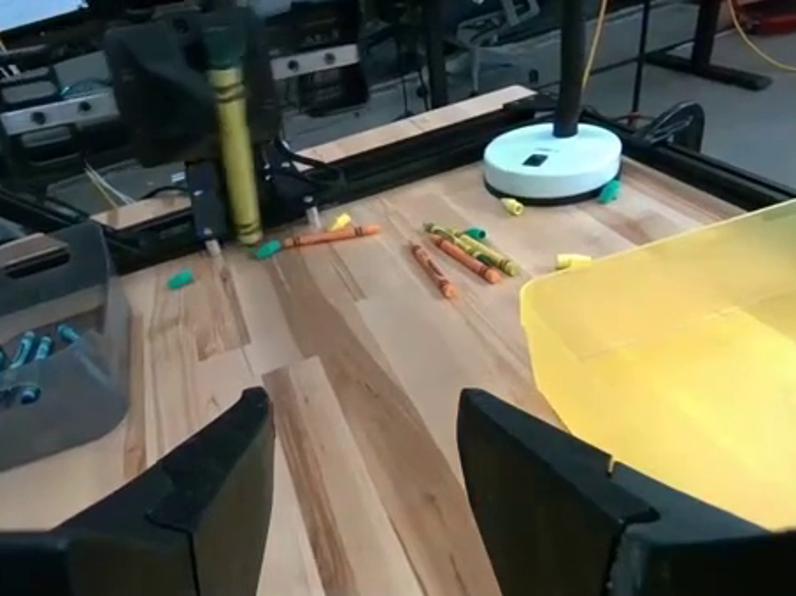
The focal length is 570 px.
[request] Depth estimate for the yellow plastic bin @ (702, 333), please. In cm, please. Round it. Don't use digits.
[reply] Thirty-six centimetres.
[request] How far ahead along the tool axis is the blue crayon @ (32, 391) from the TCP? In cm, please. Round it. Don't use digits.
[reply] Twenty-two centimetres.
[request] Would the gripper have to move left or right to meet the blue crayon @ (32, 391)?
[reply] Left.
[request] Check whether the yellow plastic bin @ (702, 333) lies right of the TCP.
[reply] Yep.
